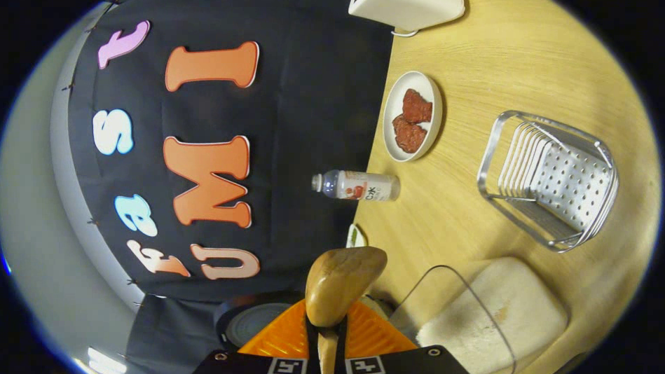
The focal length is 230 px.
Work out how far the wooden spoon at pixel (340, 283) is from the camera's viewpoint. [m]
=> 0.093
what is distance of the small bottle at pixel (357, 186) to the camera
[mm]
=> 440
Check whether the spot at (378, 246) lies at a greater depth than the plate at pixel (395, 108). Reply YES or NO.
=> YES.
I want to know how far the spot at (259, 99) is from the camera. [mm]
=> 568
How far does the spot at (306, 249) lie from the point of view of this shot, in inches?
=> 33.8
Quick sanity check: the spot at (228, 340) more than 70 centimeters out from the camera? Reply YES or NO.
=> NO.
